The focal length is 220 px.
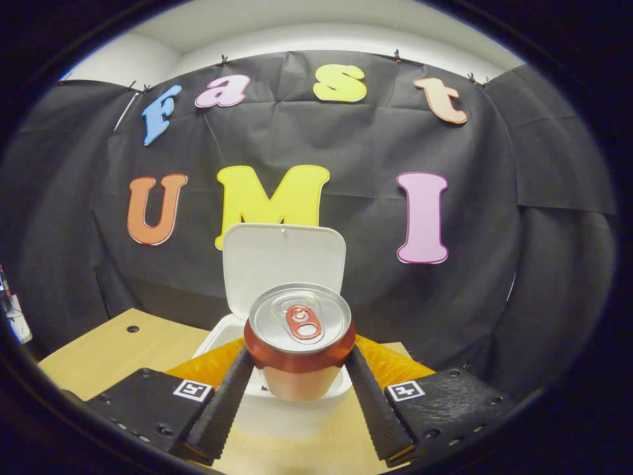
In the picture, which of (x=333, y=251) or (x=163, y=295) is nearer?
(x=333, y=251)

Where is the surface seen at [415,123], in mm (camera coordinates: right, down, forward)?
(328, -424, 542)

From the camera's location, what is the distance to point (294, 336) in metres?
0.10

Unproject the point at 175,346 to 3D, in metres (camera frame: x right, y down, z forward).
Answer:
(-0.454, 0.403, 0.489)

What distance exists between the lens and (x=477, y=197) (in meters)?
0.53

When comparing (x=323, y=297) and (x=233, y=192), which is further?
(x=233, y=192)

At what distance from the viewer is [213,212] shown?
60.5 cm

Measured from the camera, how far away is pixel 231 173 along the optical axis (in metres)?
0.59

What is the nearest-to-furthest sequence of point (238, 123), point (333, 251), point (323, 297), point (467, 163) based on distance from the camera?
point (323, 297), point (333, 251), point (467, 163), point (238, 123)

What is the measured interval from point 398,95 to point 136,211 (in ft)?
3.53

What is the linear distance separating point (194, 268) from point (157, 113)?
0.80 m

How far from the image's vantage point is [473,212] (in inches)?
21.02

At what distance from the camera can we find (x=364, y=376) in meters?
0.08

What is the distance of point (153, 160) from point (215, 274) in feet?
1.84

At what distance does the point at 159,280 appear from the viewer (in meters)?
0.61

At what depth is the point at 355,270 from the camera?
590mm

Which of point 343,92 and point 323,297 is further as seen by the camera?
point 343,92

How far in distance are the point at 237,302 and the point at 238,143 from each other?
0.55 metres

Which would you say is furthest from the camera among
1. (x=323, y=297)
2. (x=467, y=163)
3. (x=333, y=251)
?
(x=467, y=163)

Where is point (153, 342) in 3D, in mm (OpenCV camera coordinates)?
(-542, 398, 469)

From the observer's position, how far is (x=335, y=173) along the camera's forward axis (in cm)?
58.1

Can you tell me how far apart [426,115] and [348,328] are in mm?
763
